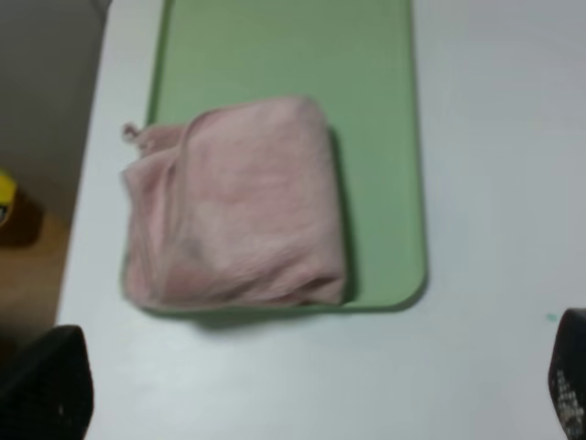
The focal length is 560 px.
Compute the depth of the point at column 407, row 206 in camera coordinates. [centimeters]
I'd estimate 49.3 centimeters.
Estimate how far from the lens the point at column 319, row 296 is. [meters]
0.446 meters.
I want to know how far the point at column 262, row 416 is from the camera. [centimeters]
Roughly 44.0 centimeters from the viewpoint.
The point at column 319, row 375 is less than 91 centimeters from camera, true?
Yes.
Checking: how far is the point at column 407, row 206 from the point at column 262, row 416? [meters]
They're about 0.215 meters apart.
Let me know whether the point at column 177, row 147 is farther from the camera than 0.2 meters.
Yes.
